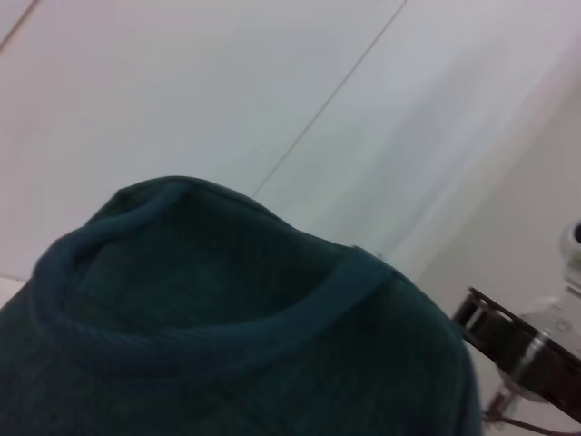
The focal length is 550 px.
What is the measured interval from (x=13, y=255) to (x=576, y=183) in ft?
5.056

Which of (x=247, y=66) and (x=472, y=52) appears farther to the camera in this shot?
(x=472, y=52)

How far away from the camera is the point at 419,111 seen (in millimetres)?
895

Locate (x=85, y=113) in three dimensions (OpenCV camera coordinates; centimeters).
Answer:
(-15.8, -8.6, 44.4)

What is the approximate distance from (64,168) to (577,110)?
1576mm

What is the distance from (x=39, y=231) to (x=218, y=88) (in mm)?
208

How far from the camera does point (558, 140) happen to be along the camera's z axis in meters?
1.619

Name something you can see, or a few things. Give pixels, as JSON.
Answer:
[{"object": "blue bag", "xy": [227, 345]}]

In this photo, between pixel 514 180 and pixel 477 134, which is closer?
pixel 477 134

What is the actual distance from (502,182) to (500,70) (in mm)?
656

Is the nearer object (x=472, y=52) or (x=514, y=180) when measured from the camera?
(x=472, y=52)

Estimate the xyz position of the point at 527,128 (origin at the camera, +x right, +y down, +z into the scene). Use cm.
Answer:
(63.9, -24.2, 146.8)

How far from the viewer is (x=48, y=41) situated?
0.385 metres

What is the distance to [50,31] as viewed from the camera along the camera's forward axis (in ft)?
1.252

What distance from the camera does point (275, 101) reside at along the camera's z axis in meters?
0.610

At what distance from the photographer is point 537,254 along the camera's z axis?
1581 millimetres

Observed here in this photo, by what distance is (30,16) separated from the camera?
0.366 meters

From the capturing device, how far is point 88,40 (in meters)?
0.406
